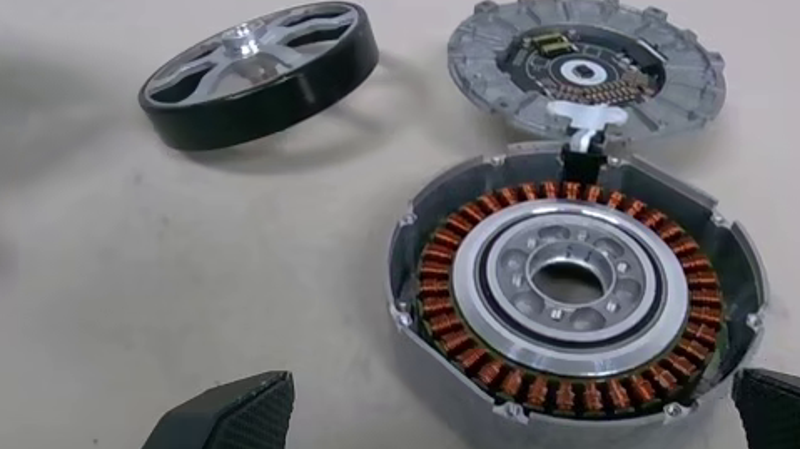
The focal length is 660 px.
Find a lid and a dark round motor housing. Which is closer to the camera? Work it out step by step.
Lid: at (530, 52), depth ≈ 23.0 cm
Dark round motor housing: at (299, 85), depth ≈ 20.1 cm
Depths: 20.1 < 23.0
Closer: dark round motor housing
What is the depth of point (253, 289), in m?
0.193
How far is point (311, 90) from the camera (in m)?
0.204
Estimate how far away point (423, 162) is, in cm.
22.5
